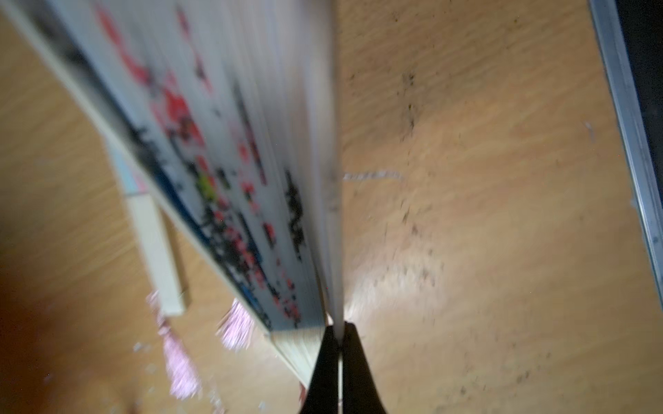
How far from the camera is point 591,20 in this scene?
0.140m

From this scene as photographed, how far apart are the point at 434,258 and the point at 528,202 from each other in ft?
0.241

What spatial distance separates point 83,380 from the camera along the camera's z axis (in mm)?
235

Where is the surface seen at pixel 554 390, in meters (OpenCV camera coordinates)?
(0.187, 0.145, 0.195)

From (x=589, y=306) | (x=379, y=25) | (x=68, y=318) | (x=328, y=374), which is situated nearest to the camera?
(x=328, y=374)

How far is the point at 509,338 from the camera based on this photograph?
18.8cm

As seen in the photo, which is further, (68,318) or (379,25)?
(68,318)

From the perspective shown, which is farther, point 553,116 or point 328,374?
point 553,116

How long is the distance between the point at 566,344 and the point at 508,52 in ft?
0.696

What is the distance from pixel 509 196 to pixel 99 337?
1.229ft

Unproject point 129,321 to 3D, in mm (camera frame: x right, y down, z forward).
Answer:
(-188, 100, 215)

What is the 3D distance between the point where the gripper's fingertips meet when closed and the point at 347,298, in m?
0.098

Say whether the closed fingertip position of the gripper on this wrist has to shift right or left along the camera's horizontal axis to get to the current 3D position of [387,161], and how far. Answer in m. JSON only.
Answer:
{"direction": "right", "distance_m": 0.039}

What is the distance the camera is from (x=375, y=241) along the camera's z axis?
179 millimetres

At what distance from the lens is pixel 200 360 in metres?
0.218

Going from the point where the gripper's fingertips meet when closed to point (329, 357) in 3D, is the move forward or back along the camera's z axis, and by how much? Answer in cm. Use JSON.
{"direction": "back", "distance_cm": 2.0}

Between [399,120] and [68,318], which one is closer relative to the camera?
[399,120]

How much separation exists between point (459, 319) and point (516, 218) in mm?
86

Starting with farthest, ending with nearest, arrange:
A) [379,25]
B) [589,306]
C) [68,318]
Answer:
[68,318] → [589,306] → [379,25]

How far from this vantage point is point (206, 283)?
0.653ft

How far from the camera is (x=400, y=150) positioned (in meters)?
0.163

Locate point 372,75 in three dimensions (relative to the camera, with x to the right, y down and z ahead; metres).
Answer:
(0.027, -0.081, 0.155)

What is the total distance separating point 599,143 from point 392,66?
0.475 feet

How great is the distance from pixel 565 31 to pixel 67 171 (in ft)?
1.211

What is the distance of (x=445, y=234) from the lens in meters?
0.173

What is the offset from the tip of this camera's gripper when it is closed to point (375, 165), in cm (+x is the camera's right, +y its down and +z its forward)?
(3.0, -7.8, 7.2)

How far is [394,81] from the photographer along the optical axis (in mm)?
155
